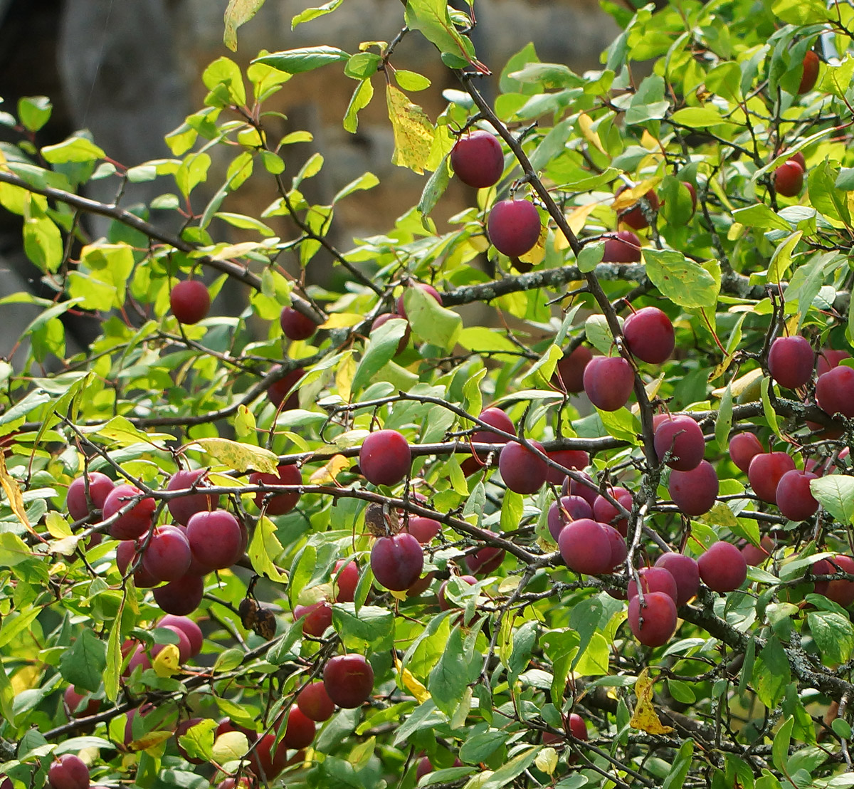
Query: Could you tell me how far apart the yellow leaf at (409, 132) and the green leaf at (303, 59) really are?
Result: They're about 6.6 centimetres apart.
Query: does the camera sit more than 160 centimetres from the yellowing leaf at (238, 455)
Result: no
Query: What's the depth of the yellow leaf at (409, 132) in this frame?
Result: Close to 75.1 centimetres.
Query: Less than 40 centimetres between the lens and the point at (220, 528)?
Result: no
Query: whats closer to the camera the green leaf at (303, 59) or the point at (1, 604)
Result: The green leaf at (303, 59) sits closer.
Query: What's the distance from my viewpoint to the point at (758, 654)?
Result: Roughly 76.1 centimetres from the viewpoint.
